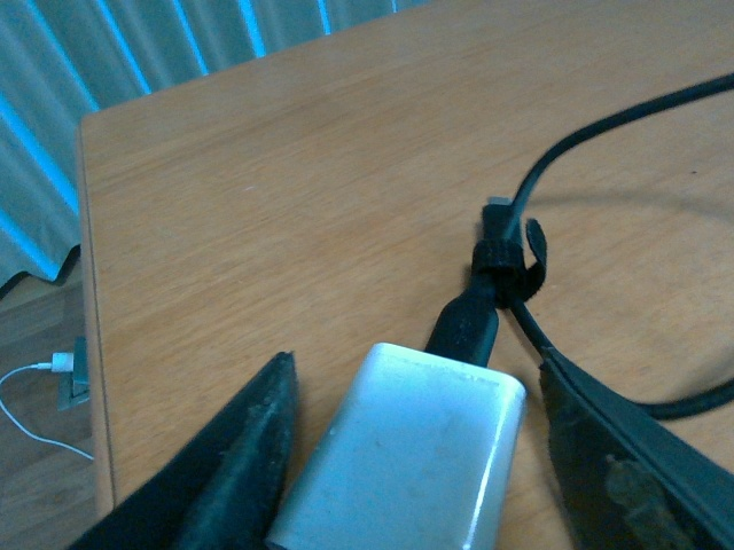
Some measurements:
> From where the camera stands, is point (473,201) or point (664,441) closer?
point (664,441)
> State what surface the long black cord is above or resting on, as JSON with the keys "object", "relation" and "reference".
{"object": "black cord", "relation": "on", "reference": "wooden tabletop"}
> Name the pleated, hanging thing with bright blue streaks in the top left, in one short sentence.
It is a curtain.
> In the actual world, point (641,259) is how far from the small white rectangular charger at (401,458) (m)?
0.112
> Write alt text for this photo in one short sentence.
A silvery block with a black cable sits between two dark gripper fingers over a wooden table, with a curtain behind.
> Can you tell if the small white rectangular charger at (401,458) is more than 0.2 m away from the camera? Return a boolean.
false
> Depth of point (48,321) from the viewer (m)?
0.993
